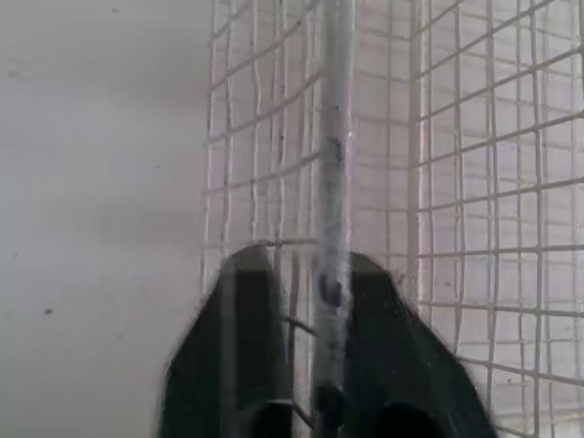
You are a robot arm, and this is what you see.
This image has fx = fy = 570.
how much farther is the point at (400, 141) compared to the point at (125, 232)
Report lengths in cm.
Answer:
Around 3.5cm.
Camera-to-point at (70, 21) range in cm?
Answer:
Around 15.2cm.
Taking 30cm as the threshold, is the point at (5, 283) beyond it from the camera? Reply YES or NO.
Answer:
NO.
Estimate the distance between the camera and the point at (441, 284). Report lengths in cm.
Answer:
Around 18.5cm.
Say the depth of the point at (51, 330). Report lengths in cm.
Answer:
Around 14.2cm.
